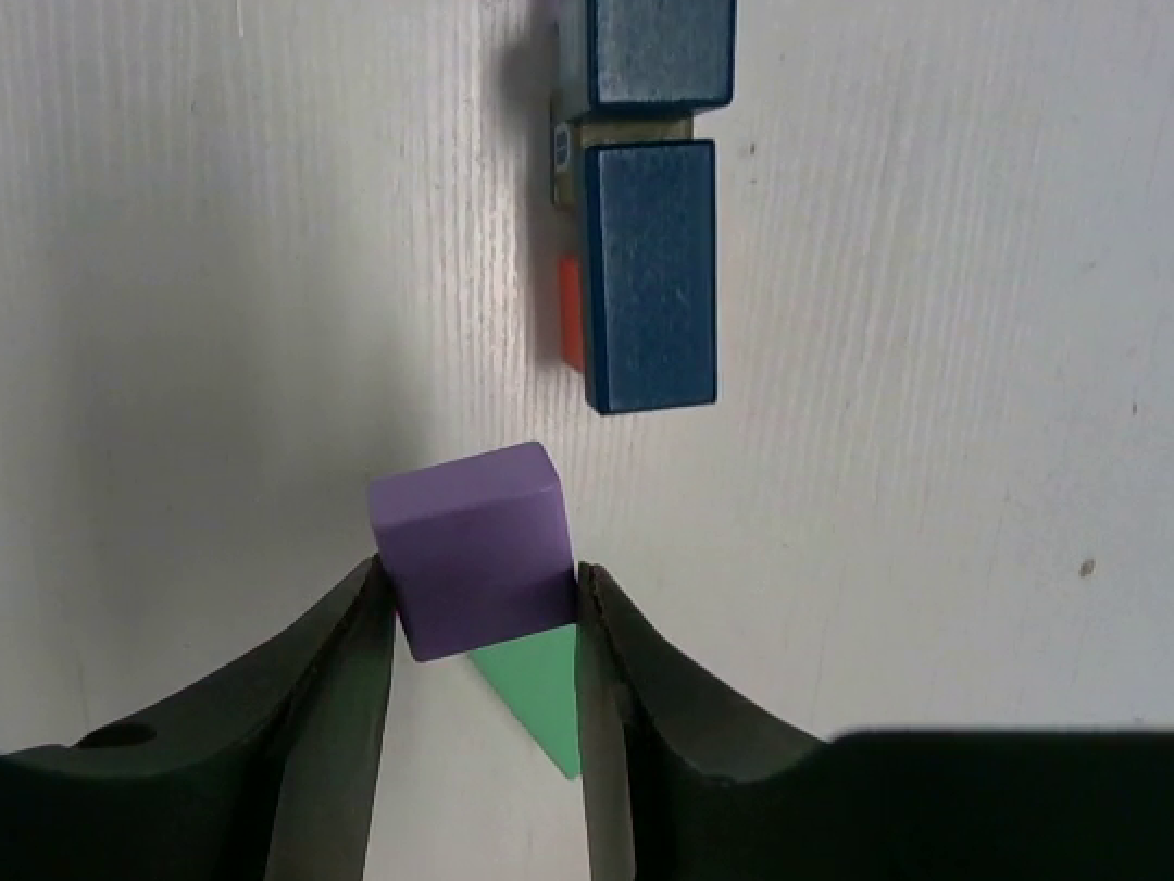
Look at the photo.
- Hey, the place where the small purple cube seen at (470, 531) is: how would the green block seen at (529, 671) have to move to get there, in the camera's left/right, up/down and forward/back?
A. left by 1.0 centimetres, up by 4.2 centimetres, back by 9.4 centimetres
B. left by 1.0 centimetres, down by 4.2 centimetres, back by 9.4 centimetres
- A. left by 1.0 centimetres, up by 4.2 centimetres, back by 9.4 centimetres
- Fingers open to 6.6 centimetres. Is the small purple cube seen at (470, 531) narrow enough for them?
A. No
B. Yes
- B. Yes
